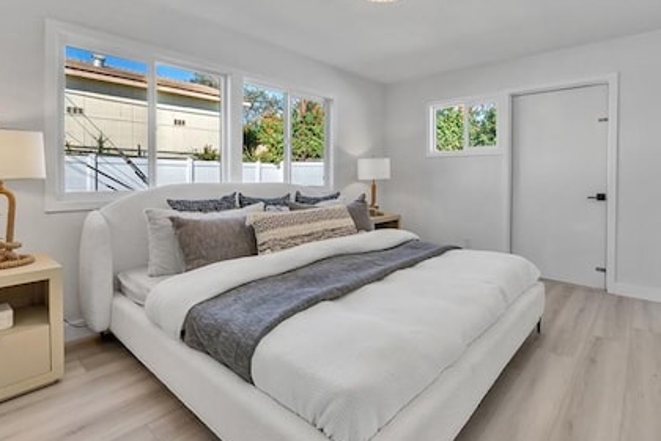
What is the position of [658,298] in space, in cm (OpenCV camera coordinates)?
(278, 64, 301)

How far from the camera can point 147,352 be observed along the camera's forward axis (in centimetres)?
204

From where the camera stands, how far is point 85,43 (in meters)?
2.50

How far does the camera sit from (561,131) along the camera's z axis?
3.43 m

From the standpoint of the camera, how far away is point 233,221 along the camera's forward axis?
2475 millimetres

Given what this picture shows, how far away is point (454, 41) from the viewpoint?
320 cm

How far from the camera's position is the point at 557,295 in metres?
3.27

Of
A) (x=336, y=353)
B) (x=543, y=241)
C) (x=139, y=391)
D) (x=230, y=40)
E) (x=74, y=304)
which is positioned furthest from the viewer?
(x=543, y=241)

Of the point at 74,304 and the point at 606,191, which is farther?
the point at 606,191

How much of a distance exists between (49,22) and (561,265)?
4568 mm

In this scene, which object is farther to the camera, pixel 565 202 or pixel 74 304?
pixel 565 202

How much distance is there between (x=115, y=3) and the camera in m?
2.54

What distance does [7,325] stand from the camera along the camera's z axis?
6.48ft

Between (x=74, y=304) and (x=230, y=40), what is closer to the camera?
(x=74, y=304)

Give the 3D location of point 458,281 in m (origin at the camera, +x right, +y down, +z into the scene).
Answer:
(0.70, 0.31, 1.99)

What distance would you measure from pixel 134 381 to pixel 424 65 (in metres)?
3.78

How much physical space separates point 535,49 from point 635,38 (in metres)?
0.78

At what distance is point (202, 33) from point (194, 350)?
247cm

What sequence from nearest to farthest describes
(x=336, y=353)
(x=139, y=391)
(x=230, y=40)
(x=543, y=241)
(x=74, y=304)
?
(x=336, y=353) → (x=139, y=391) → (x=74, y=304) → (x=230, y=40) → (x=543, y=241)

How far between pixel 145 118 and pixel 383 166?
2.43m

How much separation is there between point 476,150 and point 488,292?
2.61 metres

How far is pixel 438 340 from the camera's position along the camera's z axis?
4.65ft

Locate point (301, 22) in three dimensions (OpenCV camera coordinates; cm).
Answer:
(-22, -162, 289)
